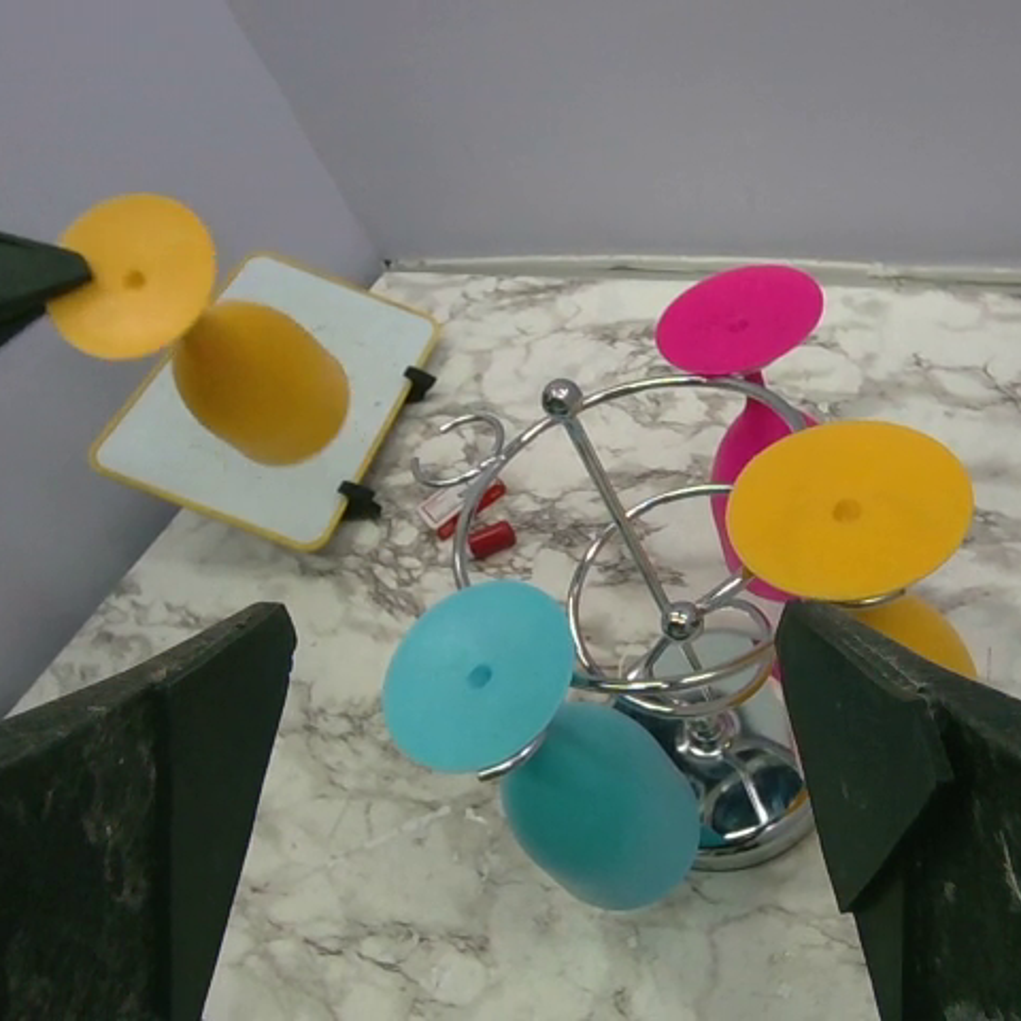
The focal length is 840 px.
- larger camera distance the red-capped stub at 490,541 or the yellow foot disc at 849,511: the red-capped stub
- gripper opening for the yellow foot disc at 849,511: 7.3 cm
